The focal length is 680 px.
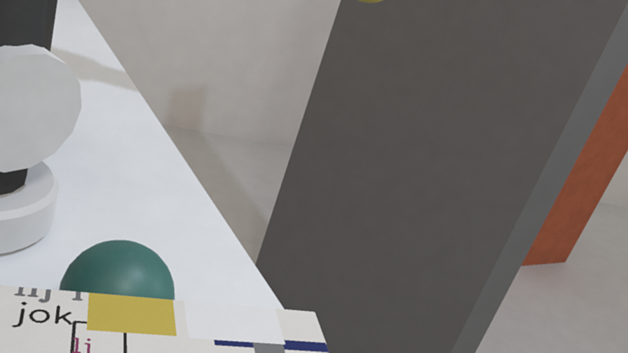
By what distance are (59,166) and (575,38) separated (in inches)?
36.73

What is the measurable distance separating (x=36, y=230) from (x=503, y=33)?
3.494 feet

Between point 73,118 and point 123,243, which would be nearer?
point 123,243

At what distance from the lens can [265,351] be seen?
0.701 ft

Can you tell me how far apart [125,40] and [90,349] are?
2.707 m

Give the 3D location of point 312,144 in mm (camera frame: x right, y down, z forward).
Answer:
(-3, -87, 1872)

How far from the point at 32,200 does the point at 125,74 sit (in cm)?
37.0

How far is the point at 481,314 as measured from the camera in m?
1.403

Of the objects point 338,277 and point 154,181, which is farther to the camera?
point 338,277

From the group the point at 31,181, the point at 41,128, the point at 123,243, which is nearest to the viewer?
the point at 123,243

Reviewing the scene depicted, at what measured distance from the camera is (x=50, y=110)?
1.436 ft

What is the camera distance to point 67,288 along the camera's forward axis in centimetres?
38.2

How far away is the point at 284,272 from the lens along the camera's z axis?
1983 mm

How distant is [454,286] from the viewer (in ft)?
4.651

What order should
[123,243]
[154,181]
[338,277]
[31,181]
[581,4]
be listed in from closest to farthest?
[123,243] → [31,181] → [154,181] → [581,4] → [338,277]

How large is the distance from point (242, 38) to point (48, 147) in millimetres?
2465

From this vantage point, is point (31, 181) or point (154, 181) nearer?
point (31, 181)

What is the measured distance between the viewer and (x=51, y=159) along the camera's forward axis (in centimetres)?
58.7

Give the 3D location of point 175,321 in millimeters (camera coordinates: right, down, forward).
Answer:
(-43, 45, 213)

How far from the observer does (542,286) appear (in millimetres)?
2707

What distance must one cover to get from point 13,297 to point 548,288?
2.733 metres

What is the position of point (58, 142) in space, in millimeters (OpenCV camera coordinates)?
(-170, -23, 456)

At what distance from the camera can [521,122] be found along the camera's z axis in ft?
4.207
